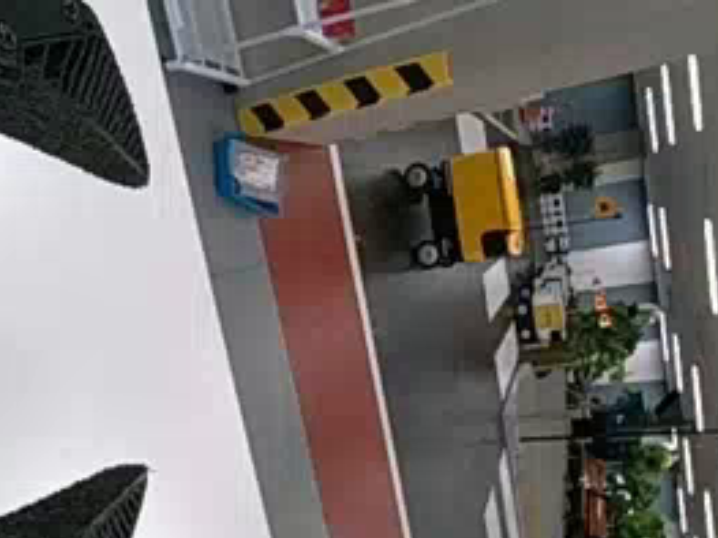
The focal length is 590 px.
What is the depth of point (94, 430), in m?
0.44
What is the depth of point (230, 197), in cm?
203.8
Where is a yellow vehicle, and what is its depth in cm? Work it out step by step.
Position in the image: (468, 187)
Opposite edges: (455, 160), (471, 260)
Span in the image = sqrt((471 - 455)^2 + (260 - 160)^2) = 101 px
Real span: about 67.8 cm
Distance from the camera = focal length * real span / span in the image = 590 * 67.8 / 101 = 396.1 cm
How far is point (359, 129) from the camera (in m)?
2.54
